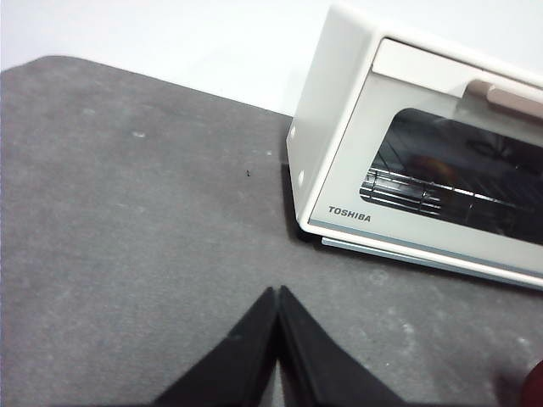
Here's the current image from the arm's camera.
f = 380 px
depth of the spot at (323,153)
0.327 m
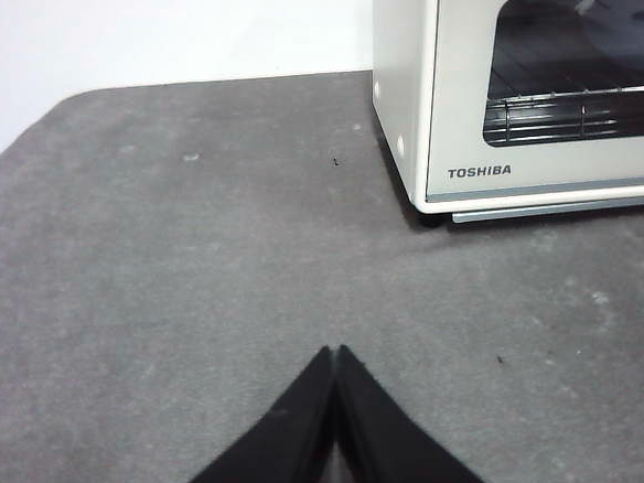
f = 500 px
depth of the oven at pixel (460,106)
0.300 m
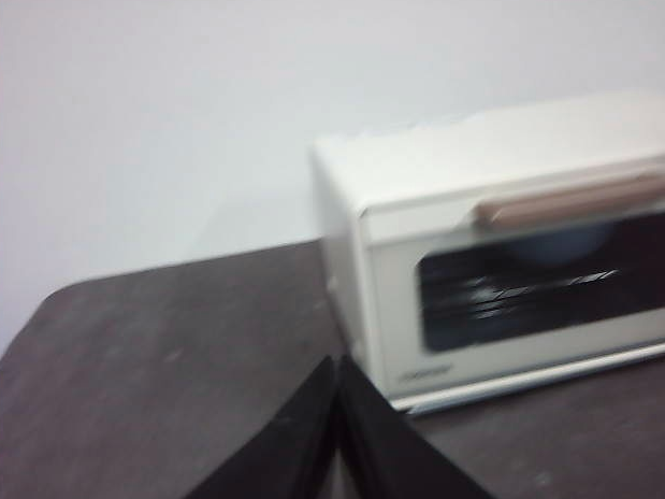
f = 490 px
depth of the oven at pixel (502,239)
0.338 m
